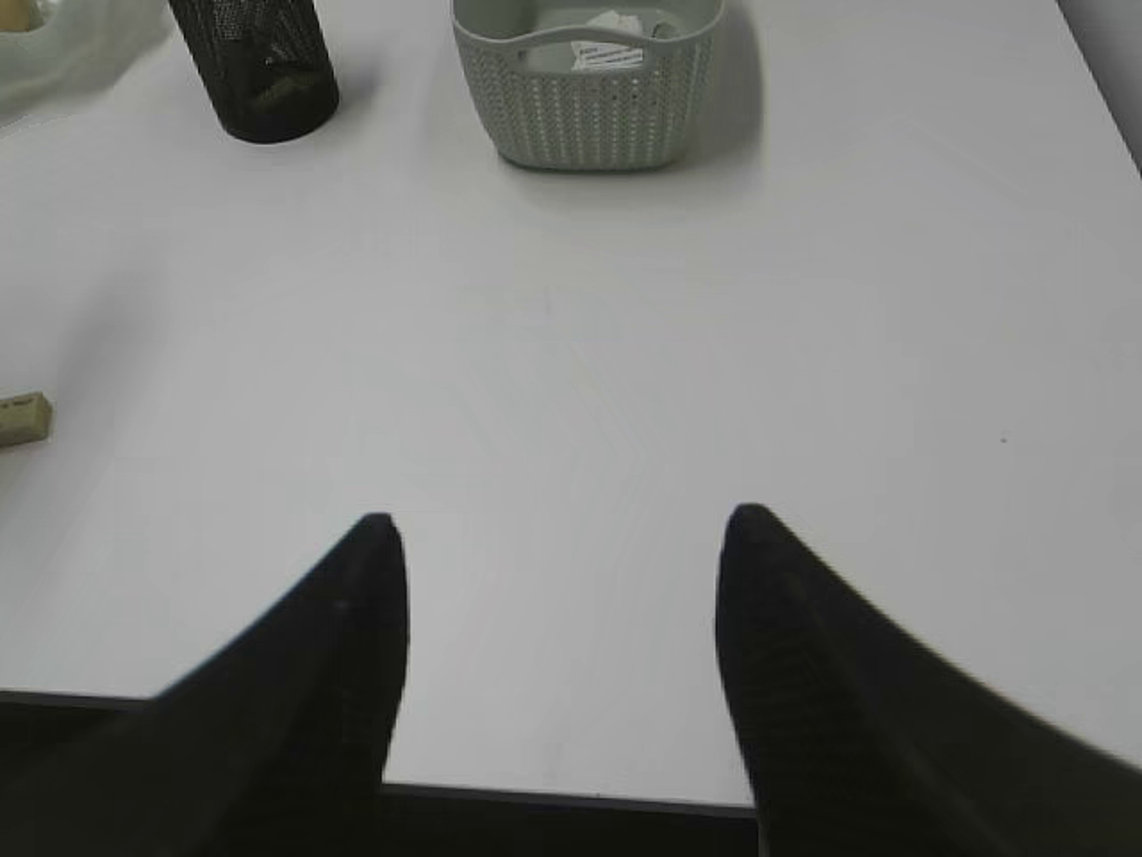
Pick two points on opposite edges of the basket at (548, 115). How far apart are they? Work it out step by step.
Real size ≈ 13.0 cm
Edges: (470, 85), (707, 85)
Size in the image = 707 − 470 = 237 px
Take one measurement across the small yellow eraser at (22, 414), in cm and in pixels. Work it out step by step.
Real size ≈ 2.2 cm
Edges: (19, 398), (29, 441)
Size in the image = √((29 − 19)² + (441 − 398)²) = 44 px
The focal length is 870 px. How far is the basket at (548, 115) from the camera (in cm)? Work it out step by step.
Distance = focal length × real size ÷ size in the image = 870 × 13.0 ÷ 237 = 47.7 cm
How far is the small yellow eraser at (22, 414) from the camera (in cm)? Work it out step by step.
Distance = focal length × real size ÷ size in the image = 870 × 2.2 ÷ 44 = 43.5 cm
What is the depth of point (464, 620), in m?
0.358
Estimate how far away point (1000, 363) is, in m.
0.423
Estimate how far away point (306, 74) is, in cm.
54.2
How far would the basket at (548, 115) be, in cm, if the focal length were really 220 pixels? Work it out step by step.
Distance = focal length × real size ÷ size in the image = 220 × 13.0 ÷ 237 = 12.1 cm
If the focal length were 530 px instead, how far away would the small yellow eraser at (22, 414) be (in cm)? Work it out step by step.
Distance = focal length × real size ÷ size in the image = 530 × 2.2 ÷ 44 = 26.5 cm
